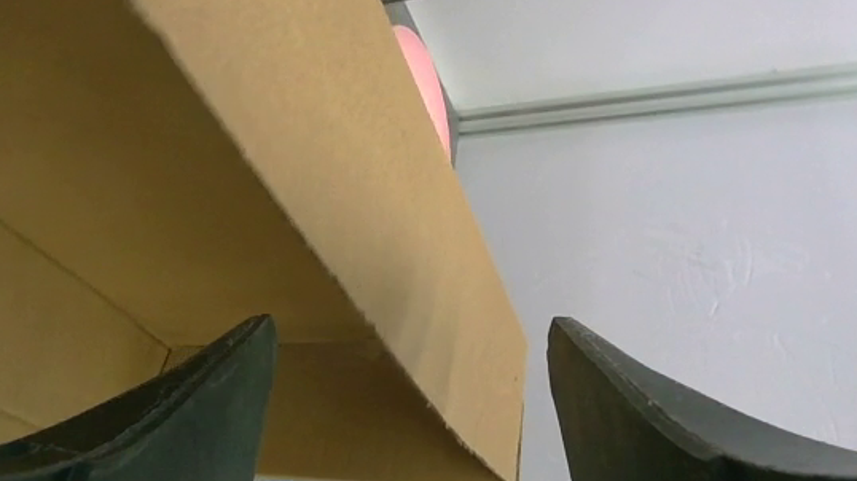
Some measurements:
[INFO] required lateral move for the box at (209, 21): Left.
